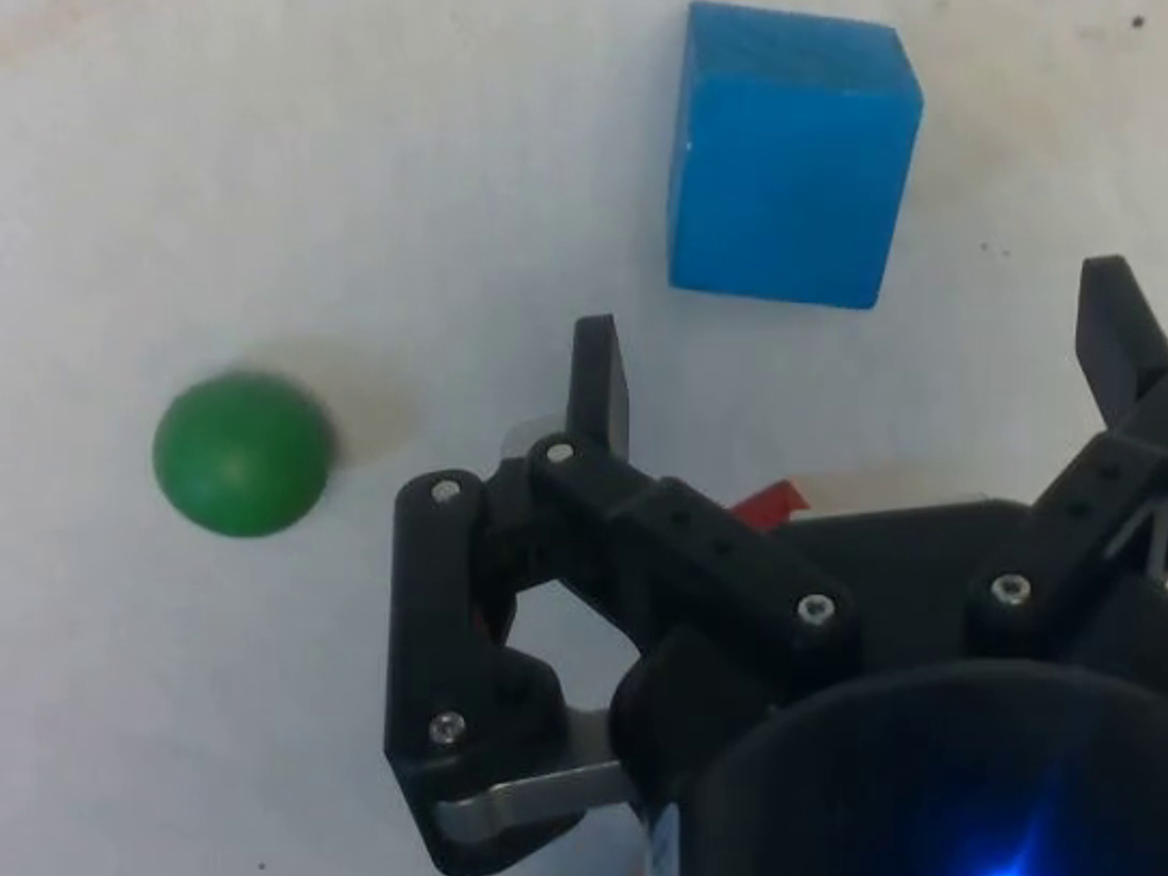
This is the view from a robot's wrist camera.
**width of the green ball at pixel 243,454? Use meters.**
Around 0.05 meters.

